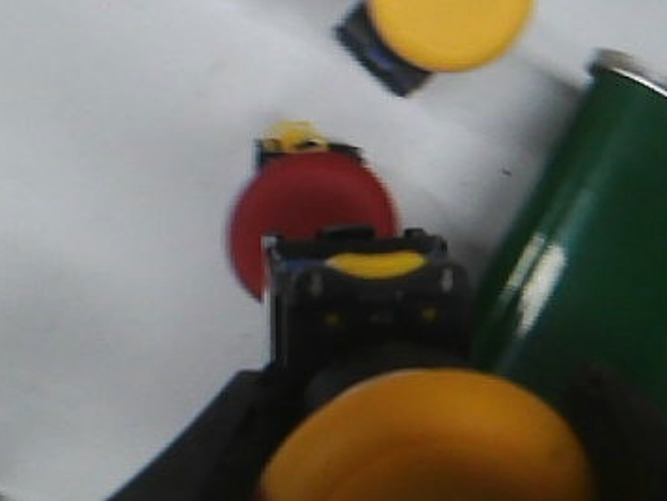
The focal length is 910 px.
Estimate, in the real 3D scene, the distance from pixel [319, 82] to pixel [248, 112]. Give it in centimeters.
2.3cm
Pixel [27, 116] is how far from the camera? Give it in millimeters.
272mm
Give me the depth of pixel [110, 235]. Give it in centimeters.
27.8cm
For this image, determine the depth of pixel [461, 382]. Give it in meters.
0.100m
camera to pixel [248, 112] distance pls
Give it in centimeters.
27.6cm
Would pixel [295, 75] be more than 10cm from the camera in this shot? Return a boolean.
True
